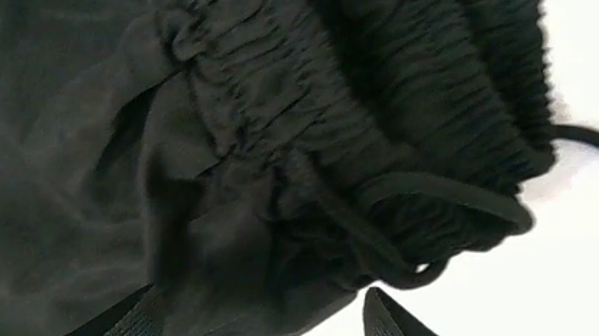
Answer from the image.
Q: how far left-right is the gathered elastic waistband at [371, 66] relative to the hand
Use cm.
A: 2.7 centimeters right
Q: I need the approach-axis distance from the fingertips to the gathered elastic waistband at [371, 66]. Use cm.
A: 3.8 centimeters
